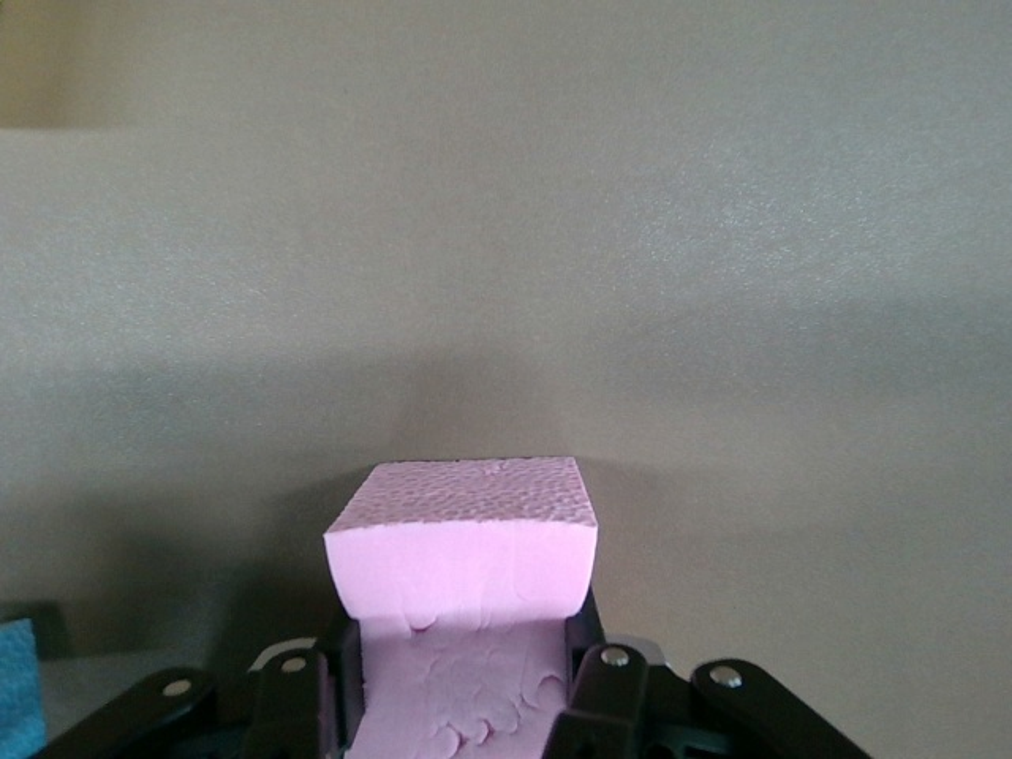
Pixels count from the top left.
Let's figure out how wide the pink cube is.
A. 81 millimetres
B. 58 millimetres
B.
